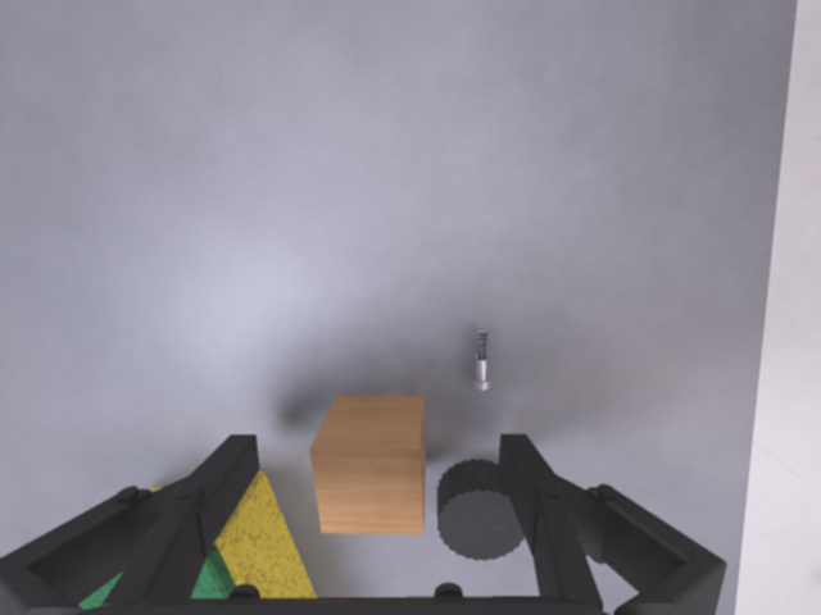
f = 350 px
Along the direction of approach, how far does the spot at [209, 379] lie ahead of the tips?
16 millimetres
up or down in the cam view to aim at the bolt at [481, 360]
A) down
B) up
B
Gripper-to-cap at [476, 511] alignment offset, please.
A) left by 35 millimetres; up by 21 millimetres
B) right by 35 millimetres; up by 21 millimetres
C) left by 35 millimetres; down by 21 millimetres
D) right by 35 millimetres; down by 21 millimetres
D
